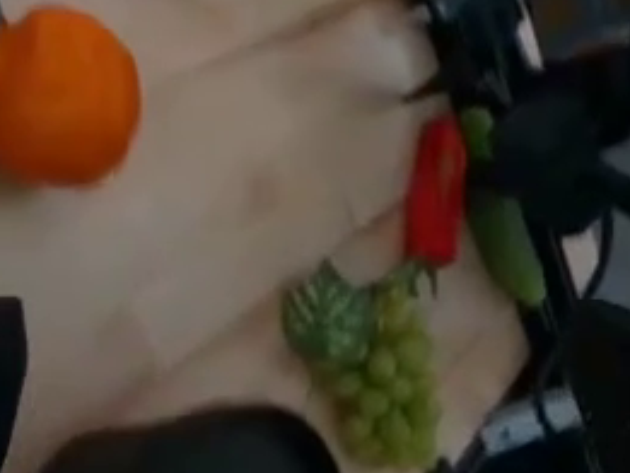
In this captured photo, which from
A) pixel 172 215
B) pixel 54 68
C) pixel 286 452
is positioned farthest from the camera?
pixel 172 215

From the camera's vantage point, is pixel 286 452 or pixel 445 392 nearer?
pixel 286 452

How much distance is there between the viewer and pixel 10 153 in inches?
11.65

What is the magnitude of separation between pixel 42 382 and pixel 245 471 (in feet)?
0.343

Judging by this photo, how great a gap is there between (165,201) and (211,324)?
0.073m

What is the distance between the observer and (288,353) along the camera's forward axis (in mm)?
476

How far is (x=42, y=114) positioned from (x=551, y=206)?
0.358m

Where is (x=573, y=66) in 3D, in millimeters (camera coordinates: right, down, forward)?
(167, -112, 524)

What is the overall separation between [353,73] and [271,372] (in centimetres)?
22.0

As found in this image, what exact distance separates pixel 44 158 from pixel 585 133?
0.351 m

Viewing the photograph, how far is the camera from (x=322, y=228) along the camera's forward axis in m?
0.510

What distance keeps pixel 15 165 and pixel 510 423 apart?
0.488 metres

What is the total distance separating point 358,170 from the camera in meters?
0.546

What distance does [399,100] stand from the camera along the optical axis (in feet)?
1.939

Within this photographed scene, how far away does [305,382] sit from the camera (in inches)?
19.09

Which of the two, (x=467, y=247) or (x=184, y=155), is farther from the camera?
(x=467, y=247)

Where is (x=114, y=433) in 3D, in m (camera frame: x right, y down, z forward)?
(-0.088, 0.086, 0.340)

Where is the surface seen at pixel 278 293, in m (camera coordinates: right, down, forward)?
(-0.023, 0.034, 0.472)

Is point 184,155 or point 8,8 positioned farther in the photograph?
point 184,155

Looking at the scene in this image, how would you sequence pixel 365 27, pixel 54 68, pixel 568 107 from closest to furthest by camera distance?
pixel 54 68 → pixel 568 107 → pixel 365 27

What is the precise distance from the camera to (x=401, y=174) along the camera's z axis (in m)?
0.585

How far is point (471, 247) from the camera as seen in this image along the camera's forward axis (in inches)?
25.76

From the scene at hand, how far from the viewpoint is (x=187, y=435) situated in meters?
0.297
